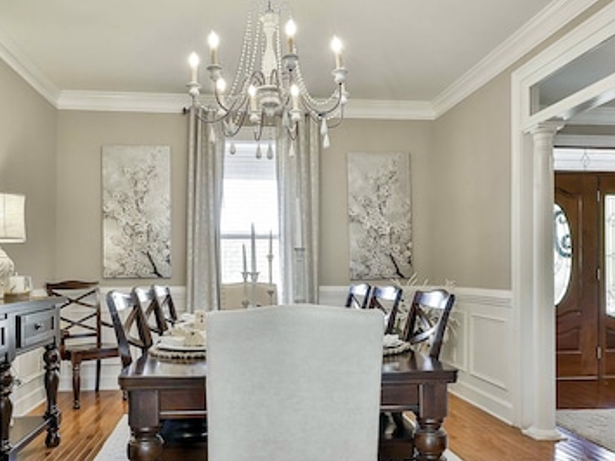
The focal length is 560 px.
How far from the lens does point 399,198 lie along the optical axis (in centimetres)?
550

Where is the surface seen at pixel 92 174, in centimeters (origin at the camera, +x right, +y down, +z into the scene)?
(-196, -50, 510)

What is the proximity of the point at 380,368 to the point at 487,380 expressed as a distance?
3.16m

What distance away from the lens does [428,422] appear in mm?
1735

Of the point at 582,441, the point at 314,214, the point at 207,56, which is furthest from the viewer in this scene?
the point at 314,214

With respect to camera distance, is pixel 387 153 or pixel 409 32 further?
pixel 387 153

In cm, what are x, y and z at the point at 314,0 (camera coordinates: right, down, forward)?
(3, -133, 345)

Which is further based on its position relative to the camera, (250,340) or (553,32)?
(553,32)

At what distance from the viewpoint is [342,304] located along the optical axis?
17.3 feet

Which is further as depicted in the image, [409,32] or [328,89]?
[328,89]

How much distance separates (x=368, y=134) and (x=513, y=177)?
1.78 meters

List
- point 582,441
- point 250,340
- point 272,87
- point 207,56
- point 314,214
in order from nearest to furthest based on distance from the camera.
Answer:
1. point 250,340
2. point 272,87
3. point 582,441
4. point 207,56
5. point 314,214

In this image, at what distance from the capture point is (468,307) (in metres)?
4.67

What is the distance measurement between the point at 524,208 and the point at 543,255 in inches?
13.5

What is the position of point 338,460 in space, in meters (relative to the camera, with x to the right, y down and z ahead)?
(0.08, 0.62, 1.47)

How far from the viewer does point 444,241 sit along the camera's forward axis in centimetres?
522

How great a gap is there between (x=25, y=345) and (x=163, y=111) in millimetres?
2971

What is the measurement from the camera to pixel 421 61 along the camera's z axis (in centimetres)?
448

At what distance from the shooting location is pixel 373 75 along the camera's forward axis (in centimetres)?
476

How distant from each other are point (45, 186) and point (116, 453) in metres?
2.57

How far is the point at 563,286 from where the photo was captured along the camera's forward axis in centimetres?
569

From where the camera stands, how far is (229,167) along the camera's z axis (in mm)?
5325

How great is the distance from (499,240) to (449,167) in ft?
3.70
